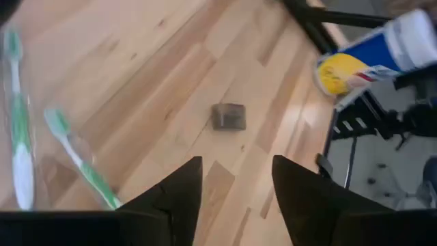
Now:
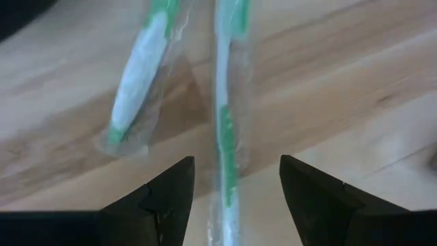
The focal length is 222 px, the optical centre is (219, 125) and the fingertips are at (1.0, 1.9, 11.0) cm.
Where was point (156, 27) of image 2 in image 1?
[20, 150]
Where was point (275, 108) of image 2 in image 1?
[112, 150]
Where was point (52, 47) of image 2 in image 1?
out of view
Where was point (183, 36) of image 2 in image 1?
[38, 145]
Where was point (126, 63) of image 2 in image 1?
[14, 174]
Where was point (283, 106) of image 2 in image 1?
[116, 146]
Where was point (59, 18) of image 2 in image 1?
out of view
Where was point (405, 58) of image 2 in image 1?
[165, 93]
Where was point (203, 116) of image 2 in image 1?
[74, 176]
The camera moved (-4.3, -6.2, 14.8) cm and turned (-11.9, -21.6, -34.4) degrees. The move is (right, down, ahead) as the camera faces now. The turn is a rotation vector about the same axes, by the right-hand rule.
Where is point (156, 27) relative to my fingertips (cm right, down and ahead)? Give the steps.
In image 1: (20, 150)
Lens distortion: small
Without the rotation = (20, 150) rotated by (11.9, 21.6, 34.4) degrees = (157, 30)
Shift in y = 30 − 27 = 3 px, too small to triangulate
Depth by eye ≈ 10.9 cm
Right of the camera = (x − centre x) × depth ÷ focal length = (156 − 219) × 10.9 ÷ 222 = -3.1 cm
Down from the camera = (y − centre y) × depth ÷ focal length = (27 − 125) × 10.9 ÷ 222 = -4.8 cm
From the fingertips = (right, down, depth) − fingertips = (-3.1, -4.8, 10.9) − (1.0, 1.9, 11.0) = (-4.1, -6.7, -0.1) cm
Between the fingers? no
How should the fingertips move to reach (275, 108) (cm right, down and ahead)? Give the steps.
In image 1: (112, 150)
Lens distortion: small
Without the rotation = (112, 150) rotated by (11.9, 21.6, 34.4) degrees = (215, 69)
Shift in x = 215 − 275 = -60 px
Pixels from centre = 215 − 219 = -4 px
Depth = (focal length × move right − pixels from centre × move ahead) ÷ shift = (222 × (-4.3) − (-4) × 14.8) ÷ (-60) = (-954.6 − (-59.2)) ÷ (-60) = -895.4 ÷ (-60) = 14.9 cm
Right of the camera = (x − centre x) × depth ÷ focal length = (275 − 219) × 14.9 ÷ 222 = 3.8 cm
Down from the camera = (y − centre y) × depth ÷ focal length = (108 − 125) × 14.9 ÷ 222 = -1.1 cm
From the fingertips = (right, down, depth) − fingertips = (3.8, -1.1, 14.9) − (1.0, 1.9, 11.0) = (2.8, -3.0, 3.9) cm
Between the fingers? no
